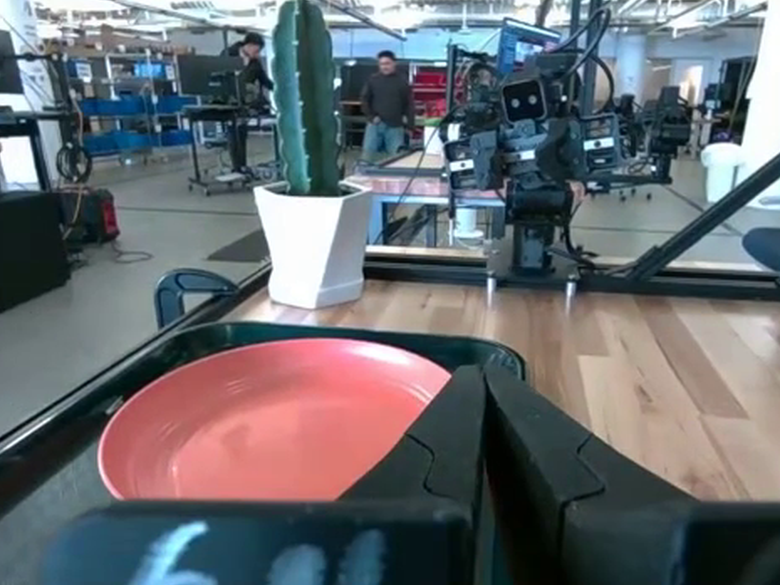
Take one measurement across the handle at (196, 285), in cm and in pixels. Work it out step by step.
Actual size ≈ 8.7 cm
Edge pixels: (155, 304), (219, 275)
Apparent size = √((219 − 155)² + (304 − 275)²) = 70 px
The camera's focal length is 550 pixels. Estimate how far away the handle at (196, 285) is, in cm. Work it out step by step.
Distance from the camera = focal length × actual size / apparent size = 550 × 8.7 / 70 = 68.4 cm
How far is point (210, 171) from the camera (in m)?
5.823
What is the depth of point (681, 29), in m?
4.305
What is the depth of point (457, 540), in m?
0.036
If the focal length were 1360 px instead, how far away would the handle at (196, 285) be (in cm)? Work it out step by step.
Distance from the camera = focal length × actual size / apparent size = 1360 × 8.7 / 70 = 169.0 cm
